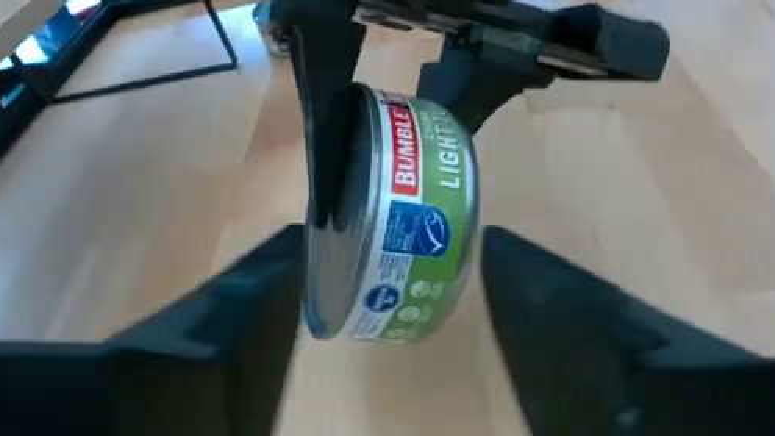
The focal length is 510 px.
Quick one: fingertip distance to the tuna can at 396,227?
2.6cm.
